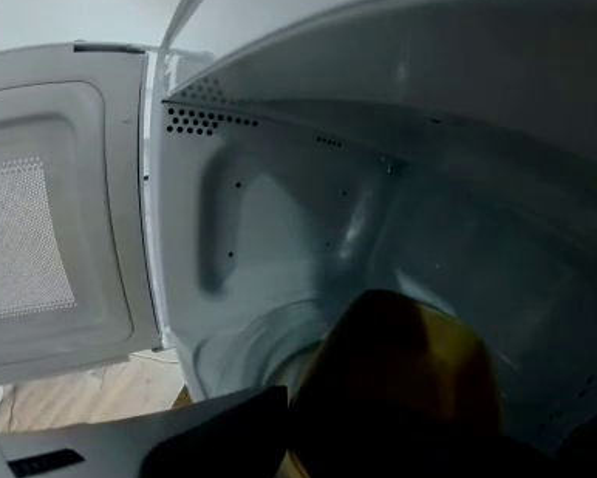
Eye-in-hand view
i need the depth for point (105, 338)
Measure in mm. about 147 millimeters
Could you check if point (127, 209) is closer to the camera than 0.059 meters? no
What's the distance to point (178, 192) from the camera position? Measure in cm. about 13.3 centimeters
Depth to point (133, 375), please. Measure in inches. about 32.4 inches
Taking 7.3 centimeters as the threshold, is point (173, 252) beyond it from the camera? yes
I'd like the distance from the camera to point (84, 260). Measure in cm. about 12.3 centimeters
